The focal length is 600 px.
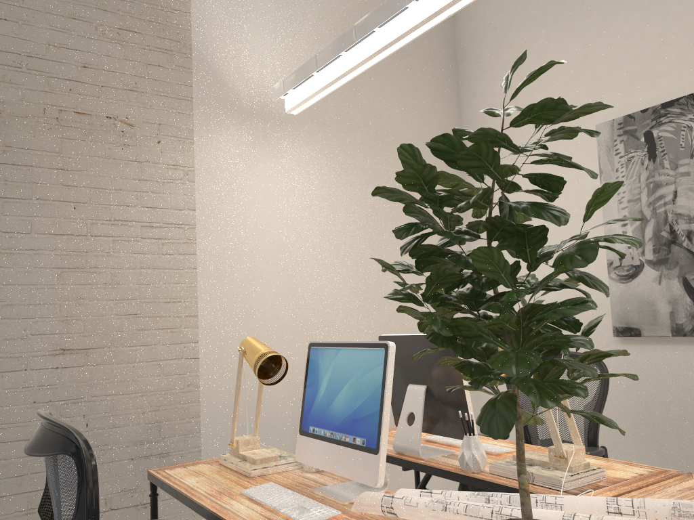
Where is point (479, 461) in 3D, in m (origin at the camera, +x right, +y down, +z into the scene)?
(0.46, 0.67, 2.09)

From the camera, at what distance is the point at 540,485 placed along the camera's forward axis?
6.26 feet

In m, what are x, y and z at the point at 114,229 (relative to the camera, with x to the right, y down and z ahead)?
(-1.12, -0.19, 2.91)

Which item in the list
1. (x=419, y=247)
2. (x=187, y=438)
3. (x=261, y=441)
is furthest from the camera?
(x=261, y=441)

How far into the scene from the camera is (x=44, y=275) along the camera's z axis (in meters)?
2.72

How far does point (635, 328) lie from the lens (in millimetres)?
3157

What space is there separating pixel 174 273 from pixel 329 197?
1.06 meters

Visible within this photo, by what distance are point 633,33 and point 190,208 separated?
254 centimetres

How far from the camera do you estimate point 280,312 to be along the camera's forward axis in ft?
11.0

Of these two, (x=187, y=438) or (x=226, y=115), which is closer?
(x=187, y=438)

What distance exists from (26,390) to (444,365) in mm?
1816

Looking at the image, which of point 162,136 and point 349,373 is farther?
point 162,136

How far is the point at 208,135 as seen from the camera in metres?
3.23

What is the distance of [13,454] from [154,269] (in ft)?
3.34

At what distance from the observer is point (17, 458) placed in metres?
2.59

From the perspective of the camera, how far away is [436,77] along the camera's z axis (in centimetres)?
422

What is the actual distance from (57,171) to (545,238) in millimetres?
2460

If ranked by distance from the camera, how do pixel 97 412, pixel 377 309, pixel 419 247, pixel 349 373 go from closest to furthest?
pixel 419 247
pixel 349 373
pixel 97 412
pixel 377 309

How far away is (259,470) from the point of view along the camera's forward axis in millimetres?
2192

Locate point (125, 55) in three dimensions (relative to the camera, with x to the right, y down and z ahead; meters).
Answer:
(-1.12, -1.08, 3.02)

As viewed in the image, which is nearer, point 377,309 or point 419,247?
point 419,247

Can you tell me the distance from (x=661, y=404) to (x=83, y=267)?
295 cm

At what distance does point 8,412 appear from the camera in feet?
8.49
